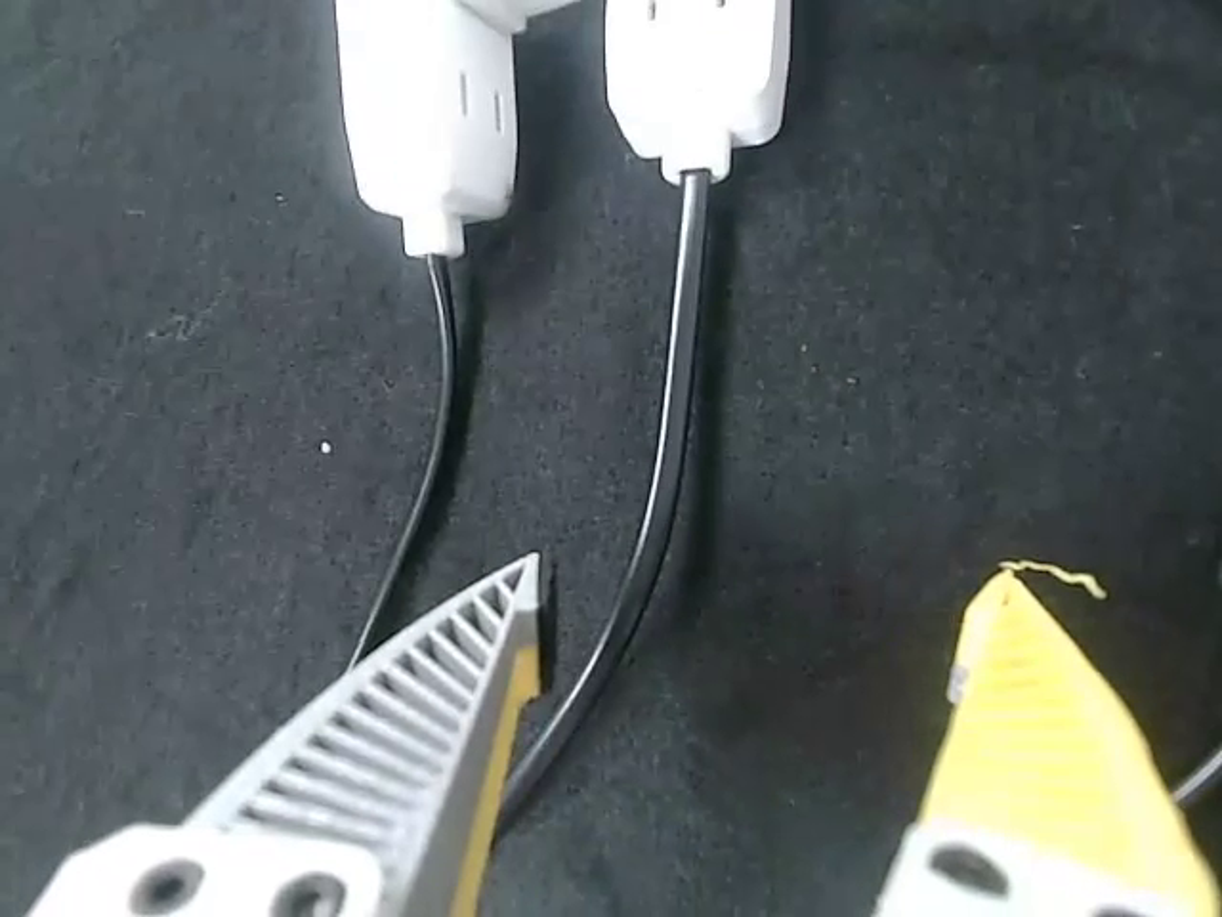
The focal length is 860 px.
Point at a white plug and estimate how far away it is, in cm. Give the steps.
Location: (697, 67)
Edges: (608, 91), (785, 91)
Size in the image = 785 - 608 = 177 px
Actual size ~ 3.1 cm
Depth = focal length * actual size / size in the image = 860 * 3.1 / 177 = 15.1 cm
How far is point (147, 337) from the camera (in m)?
0.20
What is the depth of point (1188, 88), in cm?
13.9
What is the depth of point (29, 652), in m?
0.19
